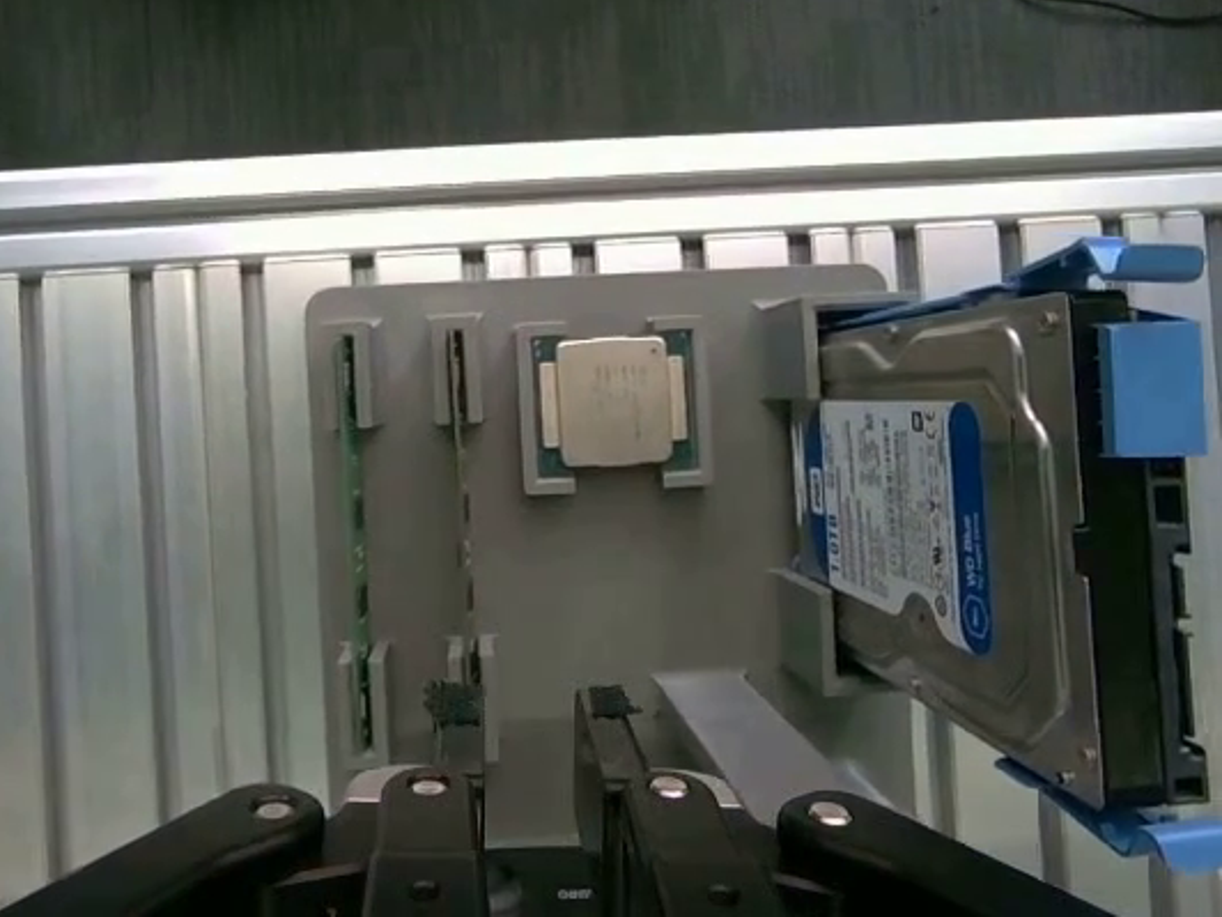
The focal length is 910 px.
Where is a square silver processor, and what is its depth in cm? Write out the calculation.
Pixel: (612, 382)
Endpoints: (611, 338), (616, 464)
Span in the image = sqrt((616 - 611)^2 + (464 - 338)^2) = 126 px
Actual span: about 4.3 cm
Distance from the camera = focal length * actual span / span in the image = 910 * 4.3 / 126 = 31.1 cm
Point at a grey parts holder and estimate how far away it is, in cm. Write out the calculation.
Pixel: (616, 578)
Endpoints: (319, 570), (794, 548)
Span in the image = sqrt((794 - 319)^2 + (570 - 548)^2) = 476 px
Actual span: about 16.8 cm
Distance from the camera = focal length * actual span / span in the image = 910 * 16.8 / 476 = 32.1 cm
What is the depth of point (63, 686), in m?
0.318
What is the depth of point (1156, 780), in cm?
17.1
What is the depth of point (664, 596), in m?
0.317
